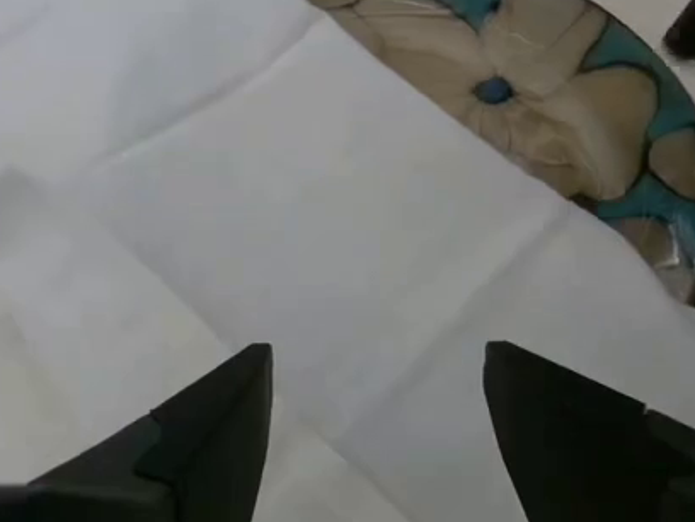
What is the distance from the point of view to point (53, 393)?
169 mm

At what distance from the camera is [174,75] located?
23.1 cm

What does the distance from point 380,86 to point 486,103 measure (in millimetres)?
44

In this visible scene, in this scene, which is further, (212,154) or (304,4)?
(304,4)

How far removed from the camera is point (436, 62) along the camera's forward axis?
0.780 ft

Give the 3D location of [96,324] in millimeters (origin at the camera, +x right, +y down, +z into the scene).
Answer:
(-83, 21, 179)

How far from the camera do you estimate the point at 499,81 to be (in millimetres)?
230

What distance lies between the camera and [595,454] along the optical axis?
0.070 metres

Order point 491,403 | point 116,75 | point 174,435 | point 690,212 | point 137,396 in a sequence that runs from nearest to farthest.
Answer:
point 174,435
point 491,403
point 137,396
point 690,212
point 116,75

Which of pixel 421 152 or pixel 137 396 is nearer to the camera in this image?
pixel 137 396

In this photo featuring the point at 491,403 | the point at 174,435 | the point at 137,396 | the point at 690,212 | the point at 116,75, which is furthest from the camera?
the point at 116,75

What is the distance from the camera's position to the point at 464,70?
236 millimetres

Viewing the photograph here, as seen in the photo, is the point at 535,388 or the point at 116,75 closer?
the point at 535,388

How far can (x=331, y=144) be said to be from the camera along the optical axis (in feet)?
0.705

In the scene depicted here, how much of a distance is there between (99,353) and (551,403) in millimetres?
145

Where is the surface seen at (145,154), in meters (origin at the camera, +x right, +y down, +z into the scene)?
(-0.078, -0.041, 0.210)

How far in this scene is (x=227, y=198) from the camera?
0.201m

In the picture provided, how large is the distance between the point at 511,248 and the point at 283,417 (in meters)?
0.103

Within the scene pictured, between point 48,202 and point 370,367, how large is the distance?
13.3cm

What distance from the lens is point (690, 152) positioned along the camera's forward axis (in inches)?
7.83

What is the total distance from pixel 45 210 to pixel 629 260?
0.695 feet

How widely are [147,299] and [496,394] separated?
4.95 inches

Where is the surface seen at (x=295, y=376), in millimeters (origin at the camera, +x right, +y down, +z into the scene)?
(-16, 36, 171)
